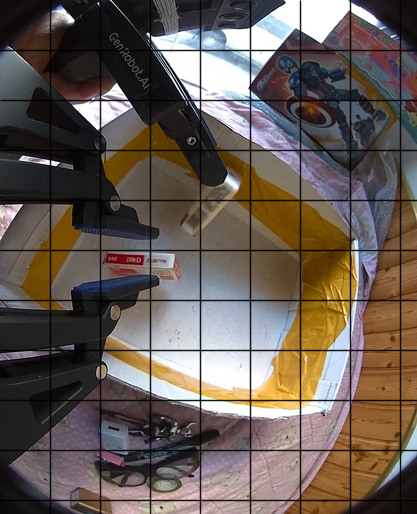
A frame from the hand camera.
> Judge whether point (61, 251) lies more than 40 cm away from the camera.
No
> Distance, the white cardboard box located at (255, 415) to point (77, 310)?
About 12 cm apart.
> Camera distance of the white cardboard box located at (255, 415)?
Roughly 10 cm from the viewpoint.
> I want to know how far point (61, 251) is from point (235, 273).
About 21 cm.
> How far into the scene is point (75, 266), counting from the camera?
It's 19 cm away.
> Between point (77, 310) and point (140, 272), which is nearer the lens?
Point (77, 310) sits closer.
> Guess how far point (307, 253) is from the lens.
29 cm or so.
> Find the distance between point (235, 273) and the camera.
Maybe 26 cm.
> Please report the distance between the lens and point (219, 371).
The camera is 22 cm from point (219, 371).
